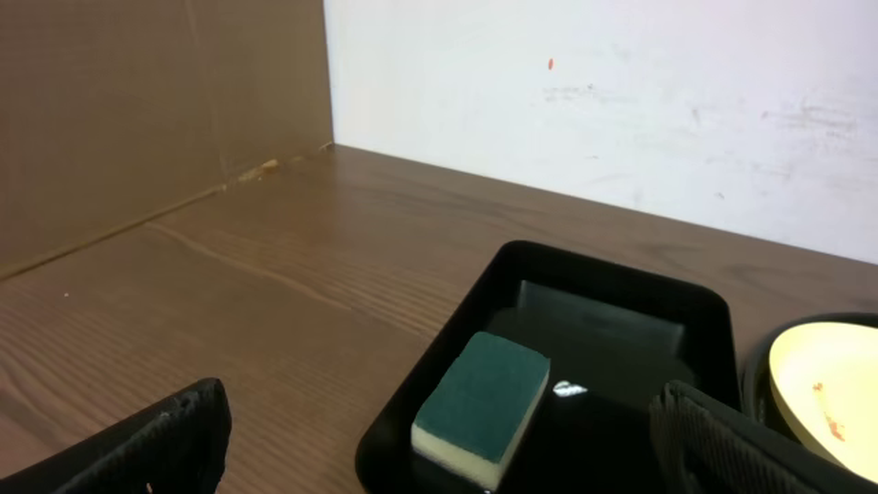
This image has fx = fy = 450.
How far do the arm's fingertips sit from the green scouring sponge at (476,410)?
0.183 metres
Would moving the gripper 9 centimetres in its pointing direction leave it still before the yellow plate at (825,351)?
yep
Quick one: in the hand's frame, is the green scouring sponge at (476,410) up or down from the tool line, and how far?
down by 0.132 metres
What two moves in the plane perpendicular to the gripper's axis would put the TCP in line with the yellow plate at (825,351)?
right by 0.299 metres / down by 0.152 metres
